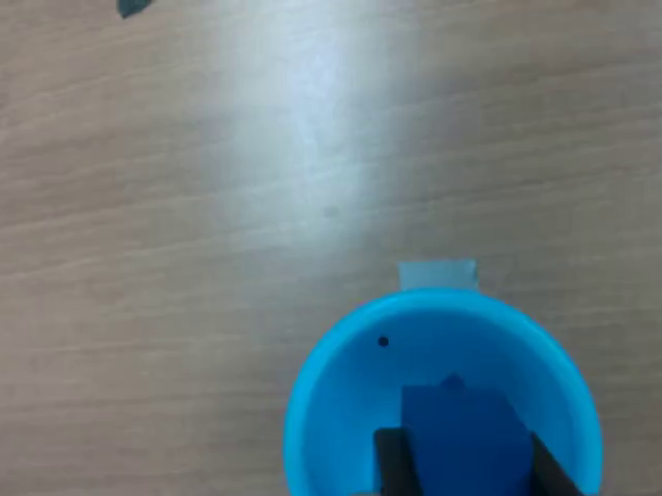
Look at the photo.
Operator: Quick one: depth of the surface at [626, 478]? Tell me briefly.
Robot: Close to 26.3 cm.
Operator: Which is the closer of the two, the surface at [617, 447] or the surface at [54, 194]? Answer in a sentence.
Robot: It's the surface at [617, 447].
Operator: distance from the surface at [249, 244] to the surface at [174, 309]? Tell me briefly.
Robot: Just about 4.7 cm.
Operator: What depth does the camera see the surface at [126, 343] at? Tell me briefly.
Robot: 29.7 cm.
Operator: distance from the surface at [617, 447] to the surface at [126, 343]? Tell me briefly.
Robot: About 21.9 cm apart.
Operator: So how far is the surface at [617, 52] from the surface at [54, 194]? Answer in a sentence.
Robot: That's roughly 26.3 cm.
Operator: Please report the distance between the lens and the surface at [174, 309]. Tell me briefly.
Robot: Close to 29.4 cm.
